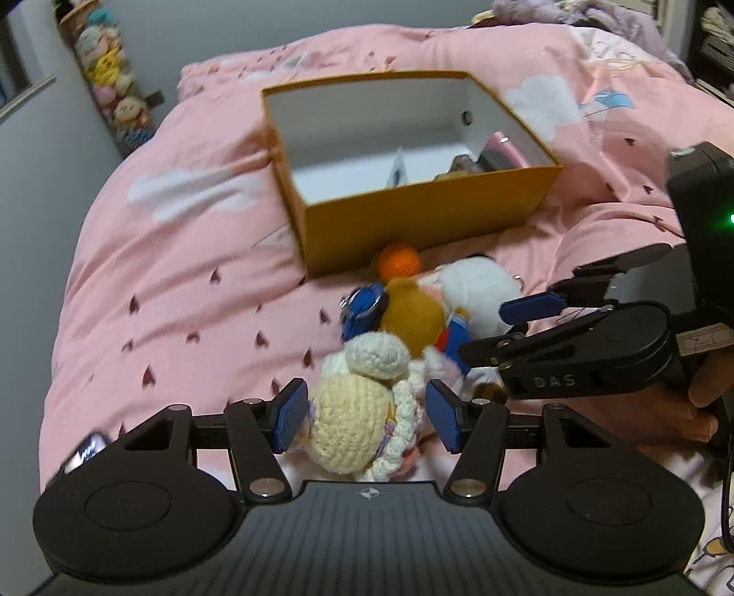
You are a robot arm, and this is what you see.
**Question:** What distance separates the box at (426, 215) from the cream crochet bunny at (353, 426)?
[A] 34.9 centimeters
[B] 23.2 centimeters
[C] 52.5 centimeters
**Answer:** B

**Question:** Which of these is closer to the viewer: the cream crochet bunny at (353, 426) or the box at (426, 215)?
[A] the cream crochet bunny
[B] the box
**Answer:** A

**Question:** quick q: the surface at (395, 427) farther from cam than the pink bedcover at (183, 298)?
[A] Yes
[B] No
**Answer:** B

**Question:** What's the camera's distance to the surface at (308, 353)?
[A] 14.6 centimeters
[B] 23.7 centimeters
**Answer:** B

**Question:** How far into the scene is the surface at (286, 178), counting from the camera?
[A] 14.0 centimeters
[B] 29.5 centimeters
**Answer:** B

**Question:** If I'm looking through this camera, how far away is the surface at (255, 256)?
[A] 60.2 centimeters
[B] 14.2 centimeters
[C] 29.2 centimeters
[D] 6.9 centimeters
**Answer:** C

